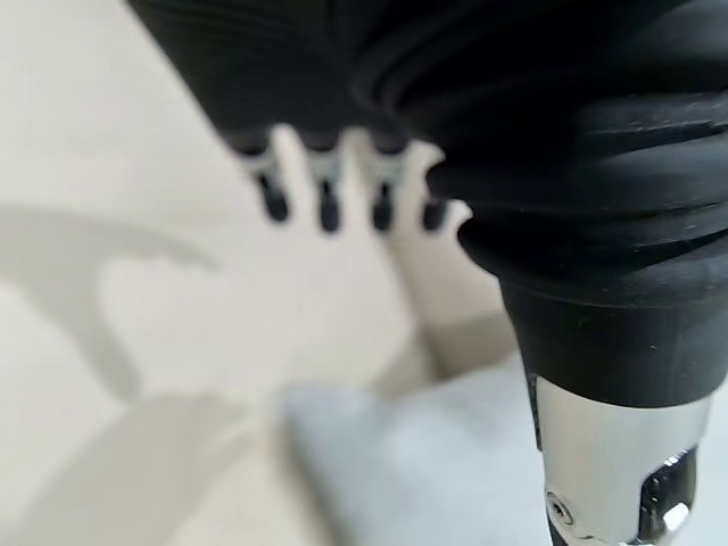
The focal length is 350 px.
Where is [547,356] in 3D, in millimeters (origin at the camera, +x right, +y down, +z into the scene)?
(46, 17, 94)

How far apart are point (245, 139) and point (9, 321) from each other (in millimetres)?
246

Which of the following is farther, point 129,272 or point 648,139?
point 129,272

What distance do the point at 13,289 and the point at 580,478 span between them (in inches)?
14.25

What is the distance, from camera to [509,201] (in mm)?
70

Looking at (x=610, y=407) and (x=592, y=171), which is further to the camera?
(x=610, y=407)

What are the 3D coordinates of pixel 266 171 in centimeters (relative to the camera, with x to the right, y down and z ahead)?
(-5.3, -6.2, 18.1)

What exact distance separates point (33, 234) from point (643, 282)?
37.6cm

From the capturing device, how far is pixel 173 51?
107 mm

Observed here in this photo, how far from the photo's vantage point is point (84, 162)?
0.31 m

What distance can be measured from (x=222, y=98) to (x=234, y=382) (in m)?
0.28

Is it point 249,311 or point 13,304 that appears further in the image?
point 249,311

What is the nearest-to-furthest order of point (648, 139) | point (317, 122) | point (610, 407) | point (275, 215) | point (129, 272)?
point (648, 139)
point (610, 407)
point (317, 122)
point (275, 215)
point (129, 272)

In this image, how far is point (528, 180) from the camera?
2.60 inches

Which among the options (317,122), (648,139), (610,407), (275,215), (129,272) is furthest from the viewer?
(129,272)

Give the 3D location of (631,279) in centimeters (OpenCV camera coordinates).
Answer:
(4.9, -0.3, 6.8)

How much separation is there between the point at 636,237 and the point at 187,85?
0.14m

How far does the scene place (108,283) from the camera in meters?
0.30

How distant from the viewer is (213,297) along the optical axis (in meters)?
0.35

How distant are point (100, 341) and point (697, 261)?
0.35 metres

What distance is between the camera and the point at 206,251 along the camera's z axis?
0.36 meters

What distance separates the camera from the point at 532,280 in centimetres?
7.7

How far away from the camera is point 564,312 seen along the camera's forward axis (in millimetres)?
84
